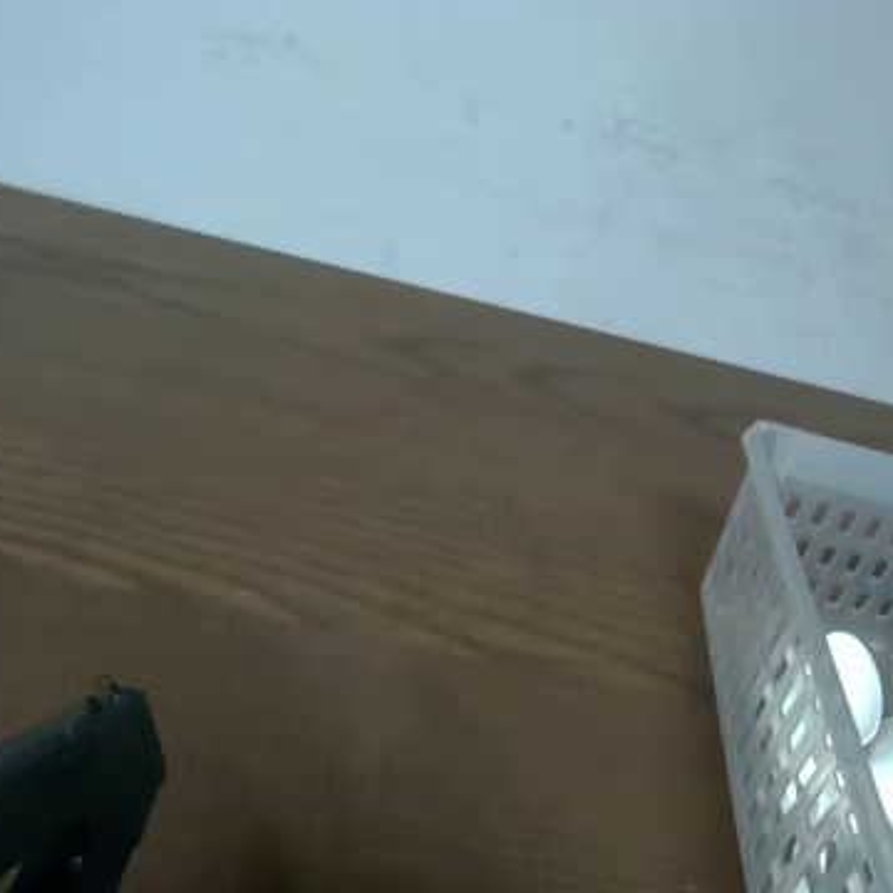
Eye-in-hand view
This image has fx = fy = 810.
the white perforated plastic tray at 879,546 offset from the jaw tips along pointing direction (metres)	0.25
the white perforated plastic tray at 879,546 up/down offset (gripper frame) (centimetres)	14 down
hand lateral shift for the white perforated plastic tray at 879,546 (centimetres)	17 right
